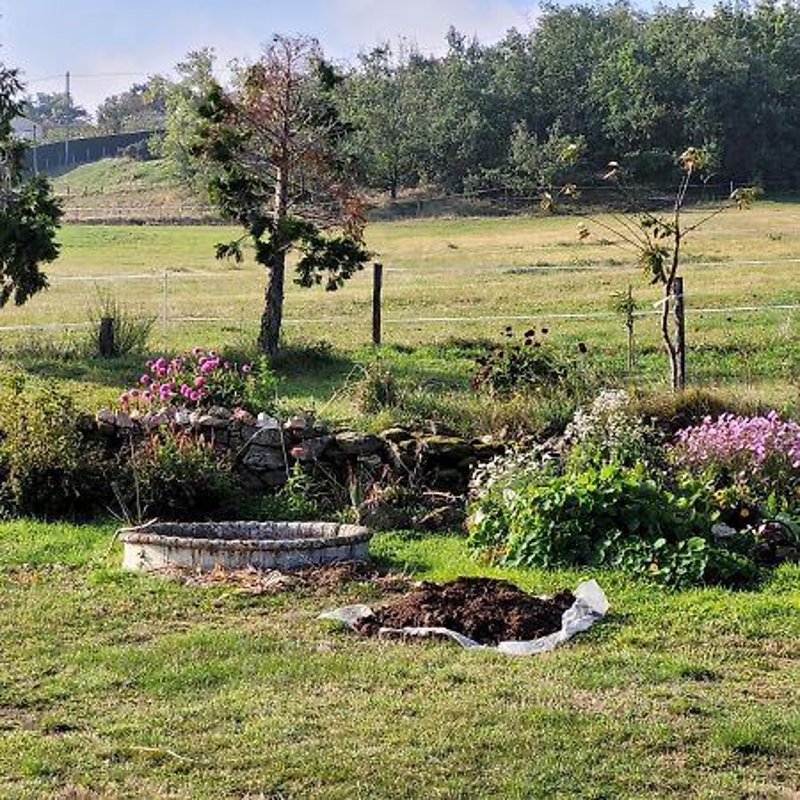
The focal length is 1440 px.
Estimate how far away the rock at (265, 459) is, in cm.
1175.8
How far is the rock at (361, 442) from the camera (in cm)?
1169.5
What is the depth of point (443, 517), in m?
11.12
